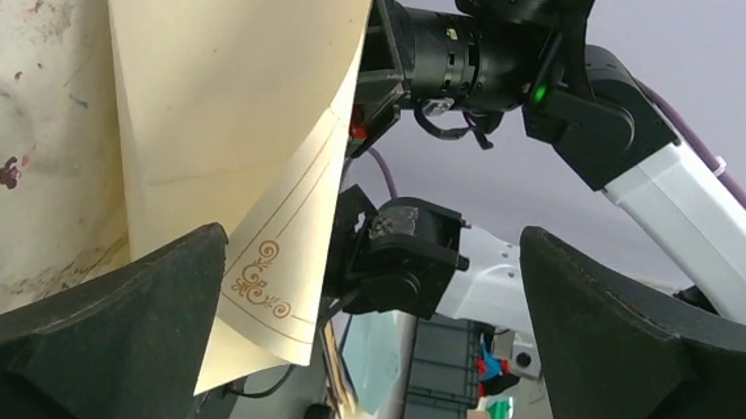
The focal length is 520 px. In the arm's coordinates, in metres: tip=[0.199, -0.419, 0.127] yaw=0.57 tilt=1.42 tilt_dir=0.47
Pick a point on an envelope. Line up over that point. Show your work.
Envelope: at (237, 61)
Where the gripper would land: (11, 187)
Error right in the image ≈ 0.055 m
Error up in the image ≈ 0.010 m
Image right, in the arm's axes = (cos(yaw), sin(yaw)) = (cos(0.57), sin(0.57)) = (0.842, 0.540)
Image up, in the arm's axes = (-sin(yaw), cos(yaw)) = (-0.540, 0.842)
Move = error right × image right + error up × image up = 0.055 × (0.842, 0.540) + 0.010 × (-0.540, 0.842) = (0.041, 0.038) m
Goal = tip + move = (0.199, -0.419) + (0.041, 0.038) = (0.240, -0.381) m
Distance to move = √(0.041² + 0.038²) = 0.056 m
Lined up to begin with (within 0.02 m)? 0.056 ≥ 0.02, so no
